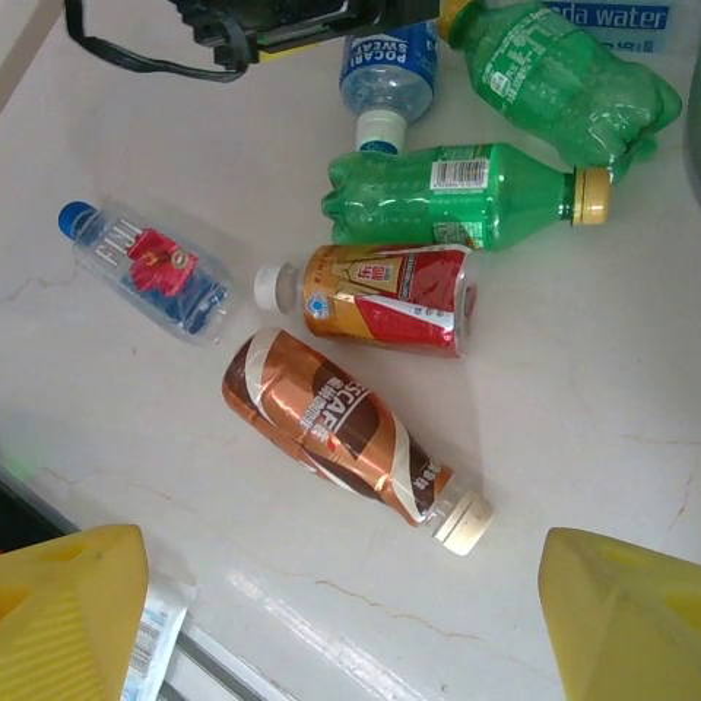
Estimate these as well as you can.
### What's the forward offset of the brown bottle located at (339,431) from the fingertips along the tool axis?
Still 0.182 m.

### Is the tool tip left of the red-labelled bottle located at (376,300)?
yes

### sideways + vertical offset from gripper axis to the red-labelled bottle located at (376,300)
It's 0.018 m to the right and 0.044 m down in the gripper's frame.

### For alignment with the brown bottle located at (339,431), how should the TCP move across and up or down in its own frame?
The sideways and vertical offset from the gripper's axis to the brown bottle located at (339,431) is 0.001 m to the left and 0.102 m down.

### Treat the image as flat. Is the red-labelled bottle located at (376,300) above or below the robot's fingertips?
In the image, the red-labelled bottle located at (376,300) is above the robot's fingertips.

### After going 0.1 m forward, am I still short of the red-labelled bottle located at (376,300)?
yes

